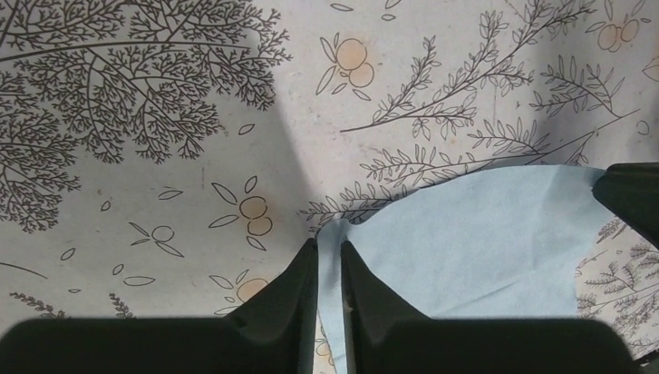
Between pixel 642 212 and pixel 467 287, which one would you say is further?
pixel 467 287

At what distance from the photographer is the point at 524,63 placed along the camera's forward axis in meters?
0.14

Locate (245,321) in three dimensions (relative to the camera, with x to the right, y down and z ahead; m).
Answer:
(-0.016, 0.026, 0.074)

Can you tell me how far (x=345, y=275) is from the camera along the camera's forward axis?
4.63 inches

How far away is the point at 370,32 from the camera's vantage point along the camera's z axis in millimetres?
124

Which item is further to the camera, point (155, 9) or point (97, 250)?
point (97, 250)

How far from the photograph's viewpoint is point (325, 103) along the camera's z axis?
129mm

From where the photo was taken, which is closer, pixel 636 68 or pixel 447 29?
pixel 447 29

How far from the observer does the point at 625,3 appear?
145 mm

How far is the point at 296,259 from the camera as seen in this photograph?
12.3cm

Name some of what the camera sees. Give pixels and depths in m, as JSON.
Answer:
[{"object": "cloth", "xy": [485, 240], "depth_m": 0.176}]

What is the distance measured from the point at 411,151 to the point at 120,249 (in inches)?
4.24

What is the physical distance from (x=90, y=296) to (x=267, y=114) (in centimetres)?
8.8

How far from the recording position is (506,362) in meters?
0.03

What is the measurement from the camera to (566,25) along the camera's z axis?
0.14 m

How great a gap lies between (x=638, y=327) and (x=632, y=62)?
19.3 centimetres

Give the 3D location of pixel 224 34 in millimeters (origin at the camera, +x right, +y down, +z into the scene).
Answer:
(-30, -43, 113)
